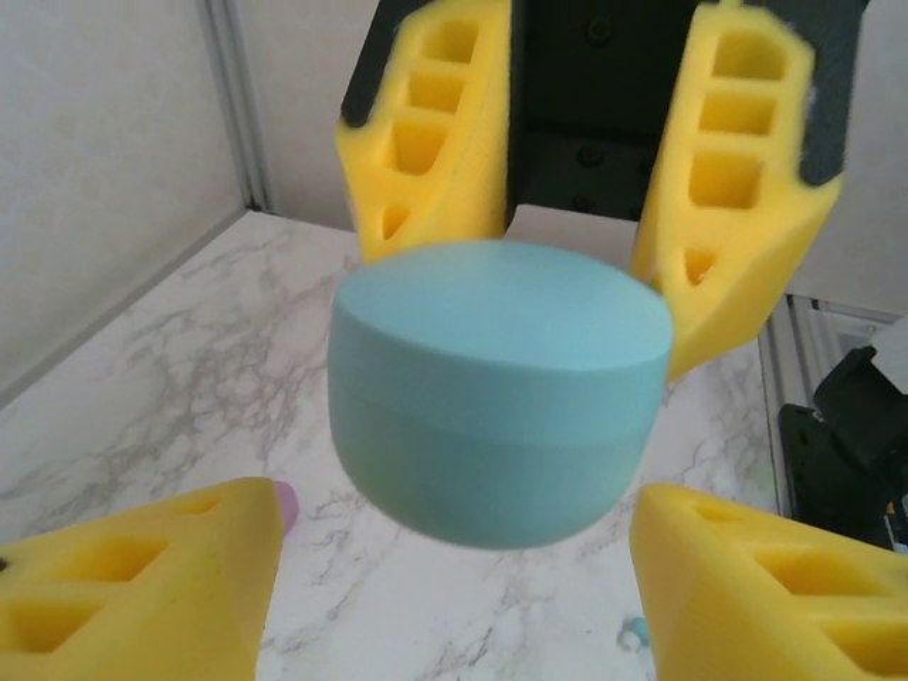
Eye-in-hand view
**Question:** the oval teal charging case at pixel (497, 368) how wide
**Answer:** 3.5 cm

